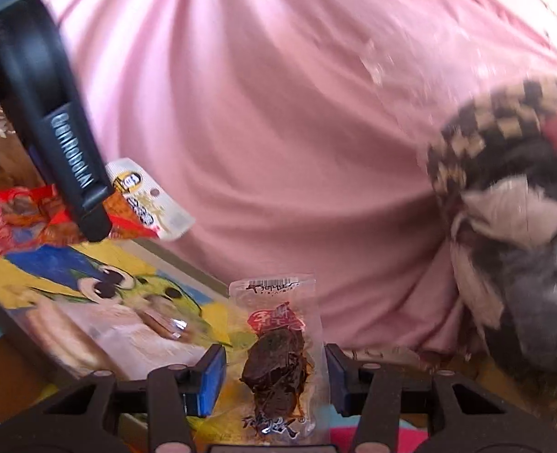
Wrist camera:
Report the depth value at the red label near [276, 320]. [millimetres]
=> 146 millimetres.
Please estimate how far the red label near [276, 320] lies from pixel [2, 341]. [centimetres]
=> 23.0 centimetres.
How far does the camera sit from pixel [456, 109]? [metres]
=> 0.346 metres.
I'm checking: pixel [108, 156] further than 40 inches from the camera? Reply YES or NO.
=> NO.
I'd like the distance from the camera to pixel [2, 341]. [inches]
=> 7.6 inches.
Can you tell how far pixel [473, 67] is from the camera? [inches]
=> 14.6 inches.
